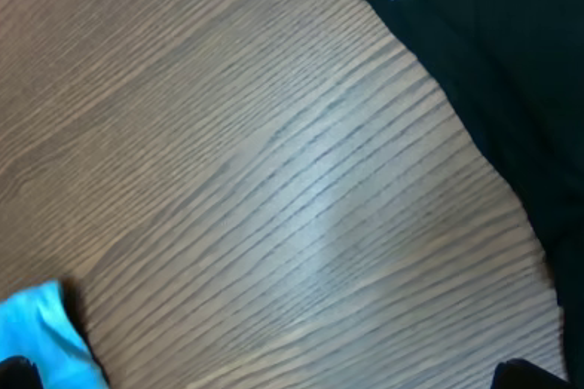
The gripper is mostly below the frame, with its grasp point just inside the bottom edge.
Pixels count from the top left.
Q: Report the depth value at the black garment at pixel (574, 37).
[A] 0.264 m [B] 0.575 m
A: A
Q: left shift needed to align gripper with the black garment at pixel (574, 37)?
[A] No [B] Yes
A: A
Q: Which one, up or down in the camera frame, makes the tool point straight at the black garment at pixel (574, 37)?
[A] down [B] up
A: B
